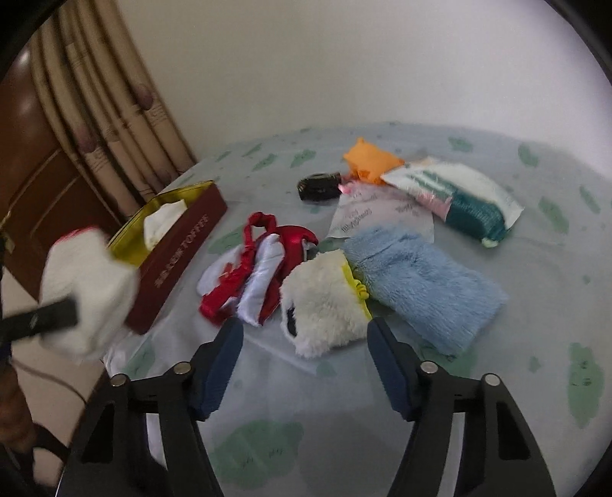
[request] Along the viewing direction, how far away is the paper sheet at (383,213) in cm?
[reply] 21.7 centimetres
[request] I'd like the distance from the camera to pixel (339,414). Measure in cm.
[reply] 11.9 centimetres
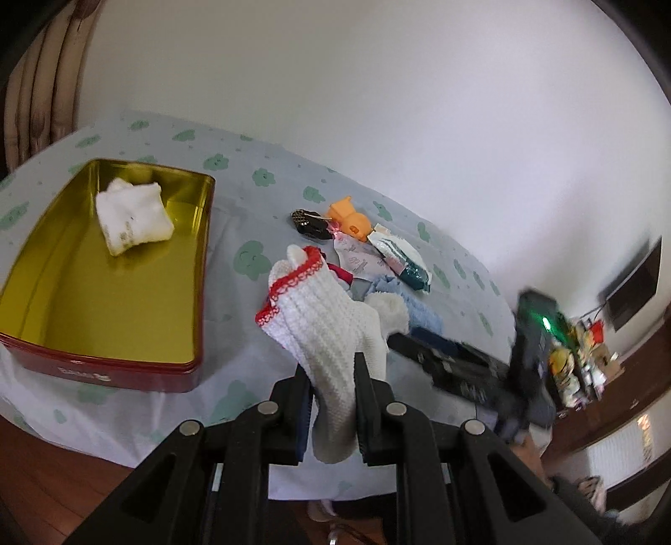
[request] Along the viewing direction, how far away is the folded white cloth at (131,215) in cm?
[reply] 19.0 centimetres
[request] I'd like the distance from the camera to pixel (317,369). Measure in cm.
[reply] 9.2 centimetres
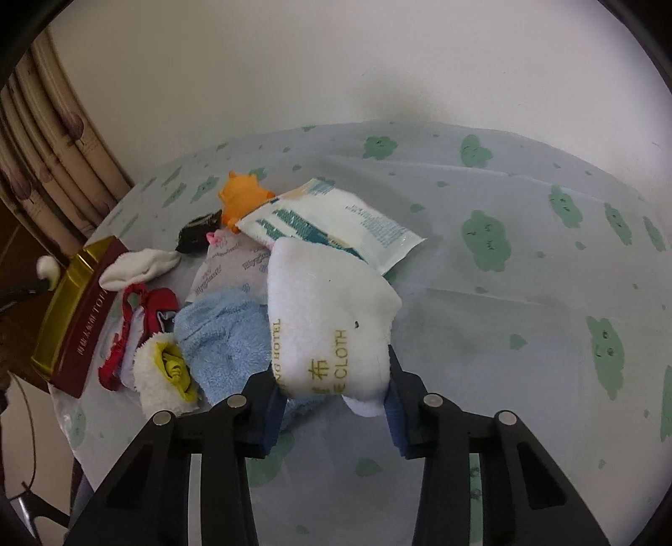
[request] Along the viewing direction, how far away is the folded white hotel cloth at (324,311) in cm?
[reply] 9.6 centimetres
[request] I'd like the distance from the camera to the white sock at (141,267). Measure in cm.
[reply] 21.8 centimetres
